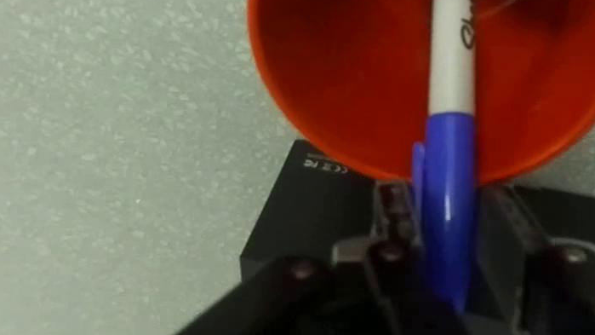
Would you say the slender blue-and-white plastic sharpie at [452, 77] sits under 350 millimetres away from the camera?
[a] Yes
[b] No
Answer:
[a] Yes
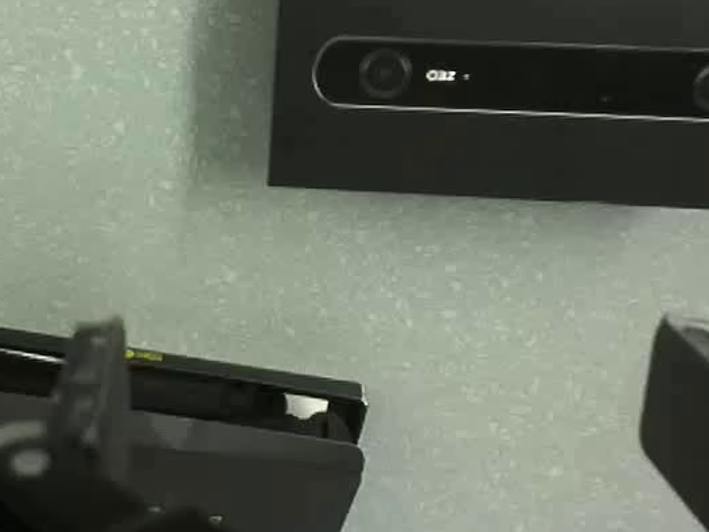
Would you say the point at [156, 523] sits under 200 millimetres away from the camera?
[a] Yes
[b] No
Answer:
[a] Yes
